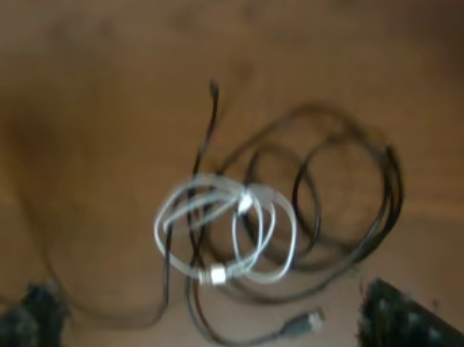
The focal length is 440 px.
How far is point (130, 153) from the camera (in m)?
0.552
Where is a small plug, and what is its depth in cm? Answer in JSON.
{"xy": [308, 321], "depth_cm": 43.9}
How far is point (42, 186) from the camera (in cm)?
58.8
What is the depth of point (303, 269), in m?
0.454
